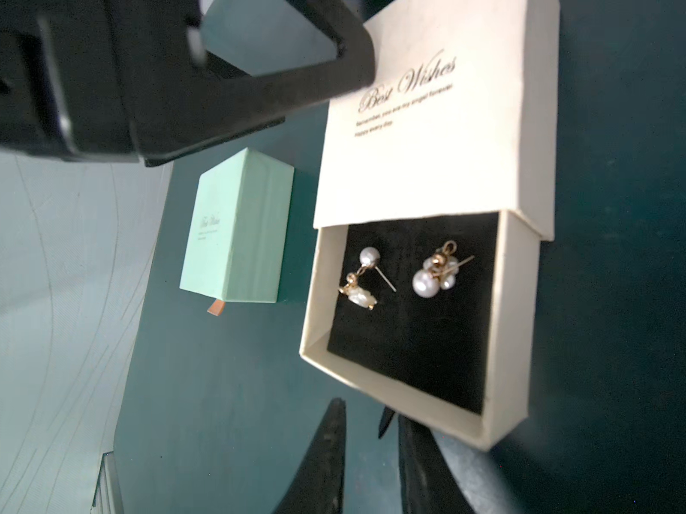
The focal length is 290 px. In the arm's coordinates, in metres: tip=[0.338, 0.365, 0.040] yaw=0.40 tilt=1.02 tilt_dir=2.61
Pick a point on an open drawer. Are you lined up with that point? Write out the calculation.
Open drawer: at (509, 333)
Going straight down, the gripper lands at: (423, 408)
Gap right in the image ≈ 0.043 m
Gap up in the image ≈ 0.025 m
Image right, in the arm's axes = (cos(yaw), sin(yaw)) = (cos(0.40), sin(0.40)) = (0.921, 0.389)
Image up, in the arm's axes = (-sin(yaw), cos(yaw)) = (-0.389, 0.921)
Move = gap right · image right + gap up · image up = 0.043 · (0.921, 0.389) + 0.025 · (-0.389, 0.921) = (0.030, 0.040) m
New position = tip + move = (0.338, 0.365) + (0.030, 0.040) = (0.368, 0.405) m
Distance to move = √(0.030² + 0.040²) = 0.050 m
Lined up (within 0.02 m)? 0.050 ≥ 0.02, so no
